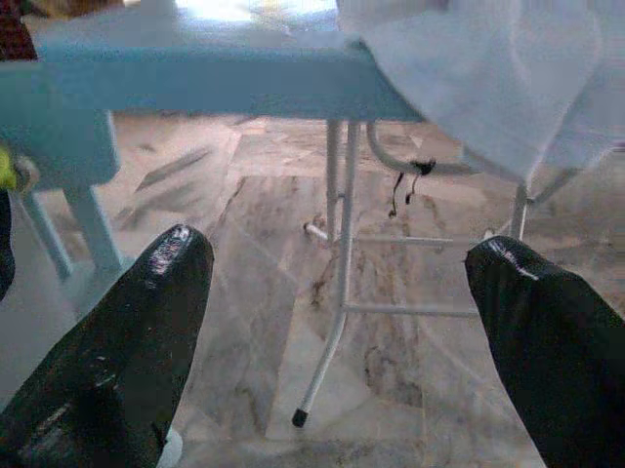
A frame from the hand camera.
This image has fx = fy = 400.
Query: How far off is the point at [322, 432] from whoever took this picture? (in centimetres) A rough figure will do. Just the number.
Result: 80
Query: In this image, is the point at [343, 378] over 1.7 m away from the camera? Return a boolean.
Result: False
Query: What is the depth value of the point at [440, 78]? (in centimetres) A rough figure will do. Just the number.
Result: 20
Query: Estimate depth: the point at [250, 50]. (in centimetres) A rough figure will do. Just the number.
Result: 23
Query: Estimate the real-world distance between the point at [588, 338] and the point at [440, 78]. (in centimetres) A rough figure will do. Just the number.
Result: 17
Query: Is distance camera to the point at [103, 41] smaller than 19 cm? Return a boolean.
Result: False
